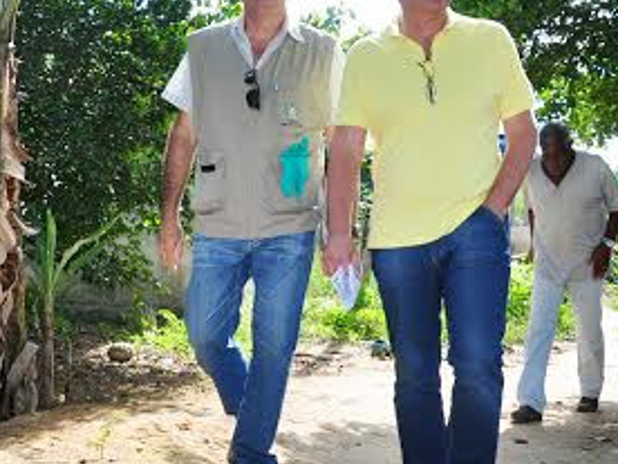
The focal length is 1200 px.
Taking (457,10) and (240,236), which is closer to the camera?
(240,236)

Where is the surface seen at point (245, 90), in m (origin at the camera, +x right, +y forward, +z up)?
(-0.26, 4.83, 0.57)

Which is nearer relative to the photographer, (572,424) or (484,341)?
(484,341)

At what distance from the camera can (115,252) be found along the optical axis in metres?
10.1

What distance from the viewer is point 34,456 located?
541 centimetres

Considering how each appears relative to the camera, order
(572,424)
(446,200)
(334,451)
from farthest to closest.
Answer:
(572,424)
(334,451)
(446,200)

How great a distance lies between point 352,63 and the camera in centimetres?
437

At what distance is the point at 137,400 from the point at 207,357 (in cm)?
302

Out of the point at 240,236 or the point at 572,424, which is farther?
the point at 572,424

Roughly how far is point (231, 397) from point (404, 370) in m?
1.06

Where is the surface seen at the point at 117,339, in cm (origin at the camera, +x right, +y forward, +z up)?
(-174, 1082, -98)

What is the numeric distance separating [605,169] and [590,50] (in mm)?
809

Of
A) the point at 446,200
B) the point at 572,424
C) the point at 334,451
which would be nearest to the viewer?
the point at 446,200

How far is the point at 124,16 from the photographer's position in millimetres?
9324

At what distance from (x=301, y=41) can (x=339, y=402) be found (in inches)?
160

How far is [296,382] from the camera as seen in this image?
9.42m

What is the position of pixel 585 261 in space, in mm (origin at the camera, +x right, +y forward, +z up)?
(1852, 8204, -197)

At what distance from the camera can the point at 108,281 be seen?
33.2ft

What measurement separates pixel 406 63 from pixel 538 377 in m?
4.04

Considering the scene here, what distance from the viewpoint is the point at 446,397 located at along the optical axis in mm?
8589

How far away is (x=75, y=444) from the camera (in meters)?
5.73

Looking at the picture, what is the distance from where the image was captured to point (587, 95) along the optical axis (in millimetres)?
9217

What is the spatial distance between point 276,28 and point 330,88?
1.10 ft
